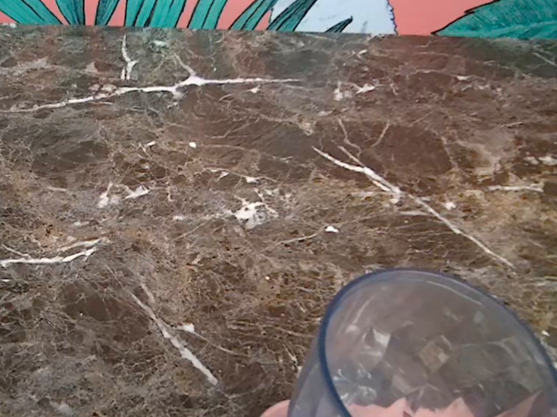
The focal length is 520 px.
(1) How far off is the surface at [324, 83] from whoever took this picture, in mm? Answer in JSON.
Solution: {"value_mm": 556}
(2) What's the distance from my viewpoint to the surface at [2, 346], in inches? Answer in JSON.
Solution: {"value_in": 12}
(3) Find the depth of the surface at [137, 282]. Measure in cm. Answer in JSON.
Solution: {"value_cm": 37}
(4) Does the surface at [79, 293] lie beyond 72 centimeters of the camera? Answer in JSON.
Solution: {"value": false}
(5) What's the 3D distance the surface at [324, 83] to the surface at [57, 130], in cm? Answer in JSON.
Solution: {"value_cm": 26}
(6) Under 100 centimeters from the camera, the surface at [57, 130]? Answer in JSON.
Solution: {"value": true}
